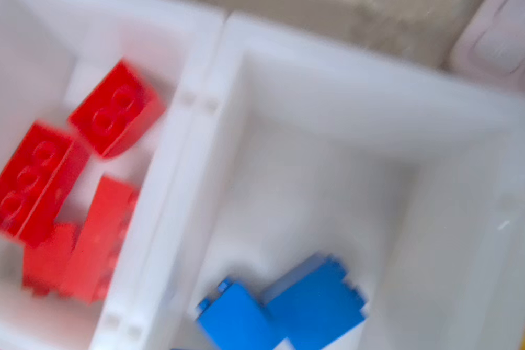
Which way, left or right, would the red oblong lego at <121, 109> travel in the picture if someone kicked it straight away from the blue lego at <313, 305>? left
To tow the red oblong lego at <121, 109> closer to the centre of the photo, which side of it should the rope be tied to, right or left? right
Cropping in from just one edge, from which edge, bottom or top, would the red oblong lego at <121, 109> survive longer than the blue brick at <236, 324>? bottom
